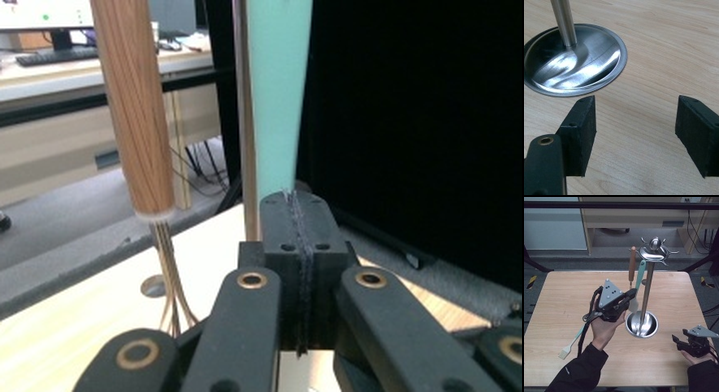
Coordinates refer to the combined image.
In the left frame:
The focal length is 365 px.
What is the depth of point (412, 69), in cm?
106.3
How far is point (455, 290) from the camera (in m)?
1.325
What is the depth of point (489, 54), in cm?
91.2
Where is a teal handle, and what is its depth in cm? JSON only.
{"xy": [278, 86], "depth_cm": 9.3}
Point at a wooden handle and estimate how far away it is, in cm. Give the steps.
Position in the image: (136, 109)
Edges: (112, 111), (162, 102)
Apparent span = √((162 − 112)² + (111 − 102)²) = 51 px
True span ≈ 1.7 cm
Distance = focal length × true span ÷ apparent span = 365 × 1.7 ÷ 51 = 12.2 cm
